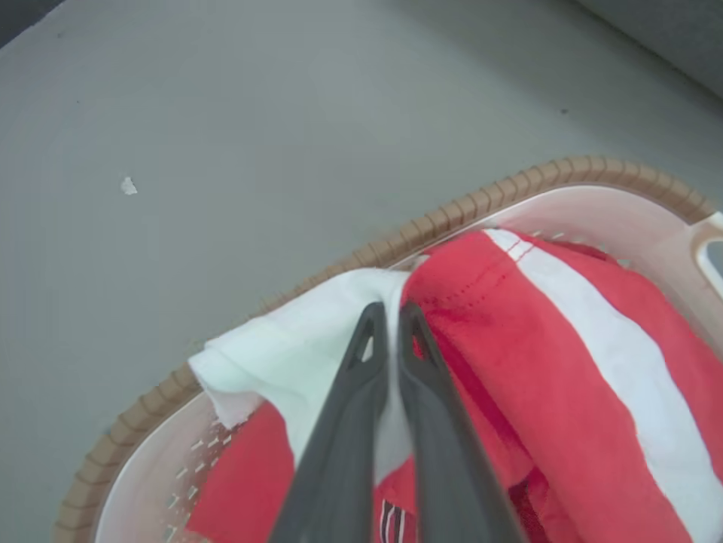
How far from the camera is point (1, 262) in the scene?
0.33 metres

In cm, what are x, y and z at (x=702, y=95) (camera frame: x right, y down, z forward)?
(31.6, -16.4, 29.7)

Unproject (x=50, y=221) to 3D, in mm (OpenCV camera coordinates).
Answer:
(-275, -44, 343)

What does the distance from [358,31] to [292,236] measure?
9.74 inches

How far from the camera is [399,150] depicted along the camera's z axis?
348 millimetres

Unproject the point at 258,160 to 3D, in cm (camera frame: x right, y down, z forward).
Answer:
(-9.5, -10.4, 35.3)

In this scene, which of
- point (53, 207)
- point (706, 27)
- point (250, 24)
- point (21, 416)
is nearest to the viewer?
point (706, 27)

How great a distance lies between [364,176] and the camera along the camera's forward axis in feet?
1.12

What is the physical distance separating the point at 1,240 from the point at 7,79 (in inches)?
7.42

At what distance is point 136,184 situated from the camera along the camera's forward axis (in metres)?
0.35

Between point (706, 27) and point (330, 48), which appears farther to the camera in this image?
point (330, 48)

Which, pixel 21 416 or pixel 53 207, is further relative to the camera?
pixel 53 207

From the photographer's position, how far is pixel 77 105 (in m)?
0.38

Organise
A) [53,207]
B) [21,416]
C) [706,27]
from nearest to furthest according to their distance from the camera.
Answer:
[706,27], [21,416], [53,207]

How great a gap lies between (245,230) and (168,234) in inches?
2.63

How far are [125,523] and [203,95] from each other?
35.8 centimetres

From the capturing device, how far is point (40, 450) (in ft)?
0.95

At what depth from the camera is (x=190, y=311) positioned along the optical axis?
315 mm

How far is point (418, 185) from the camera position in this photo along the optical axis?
33.5cm

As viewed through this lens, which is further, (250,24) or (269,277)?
(250,24)

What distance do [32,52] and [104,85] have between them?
10.6cm

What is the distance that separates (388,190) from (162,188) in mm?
205

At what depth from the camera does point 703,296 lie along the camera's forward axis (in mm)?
138
